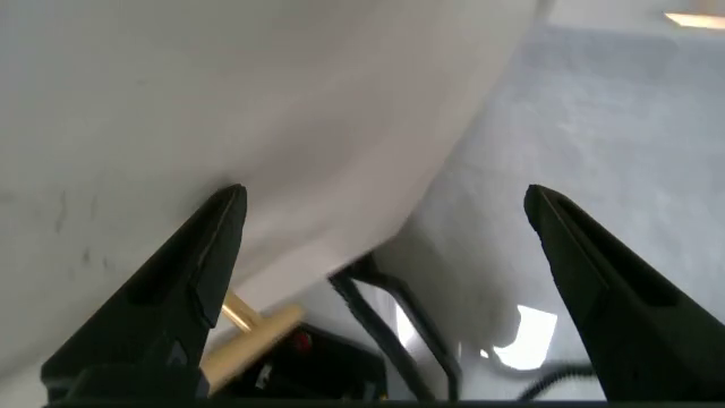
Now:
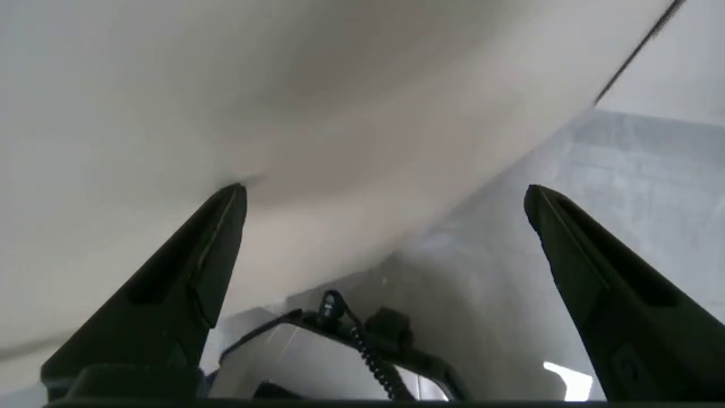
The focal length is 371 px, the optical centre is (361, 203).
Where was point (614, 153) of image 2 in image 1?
[560, 73]
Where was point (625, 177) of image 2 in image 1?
[569, 95]
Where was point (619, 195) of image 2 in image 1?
[563, 112]
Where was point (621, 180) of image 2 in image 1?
[565, 98]
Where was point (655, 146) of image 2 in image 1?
[595, 65]
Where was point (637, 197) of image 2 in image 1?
[578, 113]
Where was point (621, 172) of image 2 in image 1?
[565, 91]
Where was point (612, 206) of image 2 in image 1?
[557, 123]
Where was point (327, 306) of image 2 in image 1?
hidden
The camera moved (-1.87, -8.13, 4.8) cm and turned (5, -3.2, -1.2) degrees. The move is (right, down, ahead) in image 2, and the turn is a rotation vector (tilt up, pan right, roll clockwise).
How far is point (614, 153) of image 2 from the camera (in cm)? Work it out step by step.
Same point in image 1: (560, 73)
Lens distortion: small
With the camera's turn undone = (560, 73) rotated by (-5, 3.2, 1.2) degrees = (584, 109)
Parallax in y = 109 - 153 = -44 px
Pixels from centre = 109 - 203 = -94 px
Depth = (focal length * move down - pixels from centre * move ahead) / parallax = (371 * (-8.13) - (-94) * 4.8) / (-44) = (-3016.23 - (-451.2)) / (-44) = -2565.03 / (-44) = 58.3 cm
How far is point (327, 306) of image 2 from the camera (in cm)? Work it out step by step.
Same point in image 1: hidden, so can't triangulate
Estimated depth ≈ 52.3 cm
